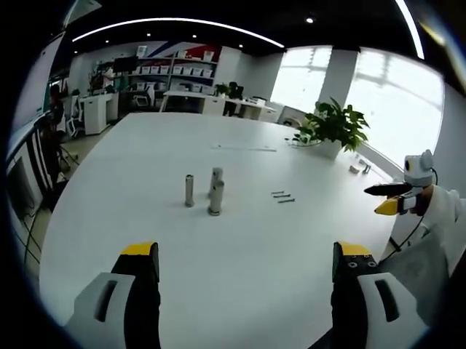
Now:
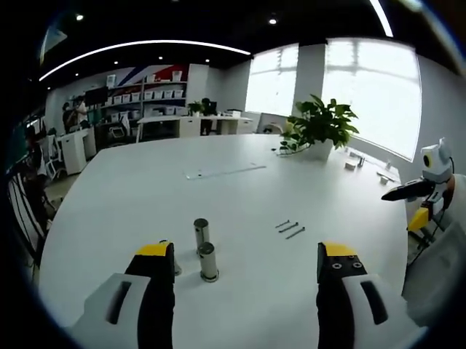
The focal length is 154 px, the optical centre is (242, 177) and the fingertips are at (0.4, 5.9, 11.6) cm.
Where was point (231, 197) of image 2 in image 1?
[241, 166]
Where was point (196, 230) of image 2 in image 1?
[213, 174]
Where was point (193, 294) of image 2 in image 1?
[198, 223]
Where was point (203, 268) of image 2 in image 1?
[211, 204]
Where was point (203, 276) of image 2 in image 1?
[209, 210]
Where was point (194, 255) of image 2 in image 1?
[206, 196]
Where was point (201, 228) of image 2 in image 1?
[217, 173]
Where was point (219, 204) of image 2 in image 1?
[231, 169]
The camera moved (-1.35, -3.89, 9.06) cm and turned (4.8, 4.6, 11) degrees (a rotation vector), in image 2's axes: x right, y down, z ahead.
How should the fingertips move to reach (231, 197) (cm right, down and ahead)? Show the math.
Same point in image 1: (241, 166)
Lens distortion: small
With the camera's turn undone = (241, 166) rotated by (-4.8, -4.6, -11) degrees = (228, 180)
Parallax in y = 180 − 197 = -17 px
Pixels from centre = 180 − 177 = 3 px
Depth = (focal length × move down − pixels from centre × move ahead) / parallax = (154 × (-3.89) − 3 × 9.06) / (-17) = (-599.06 − 27.18) / (-17) = -626.24 / (-17) = 36.8 cm
Right of the camera ≈ -2.8 cm
Down from the camera ≈ 4.7 cm
From the fingertips = (right, down, depth) − fingertips = (-2.8, 4.7, 36.8) − (0.4, 5.9, 11.6) = (-3.2, -1.2, 25.2) cm
Would closing now pinch that exact spot? no
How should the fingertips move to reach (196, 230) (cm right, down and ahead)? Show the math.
Same point in image 1: (213, 174)
Lens distortion: too large to triangulate
Depth by eye ≈ 18.6 cm
Right of the camera ≈ -6.1 cm
Down from the camera ≈ 6.9 cm
From the fingertips = (right, down, depth) − fingertips = (-6.1, 6.9, 18.6) − (0.4, 5.9, 11.6) = (-6.5, 1.0, 7.0) cm
Would closing now pinch that exact spot? no
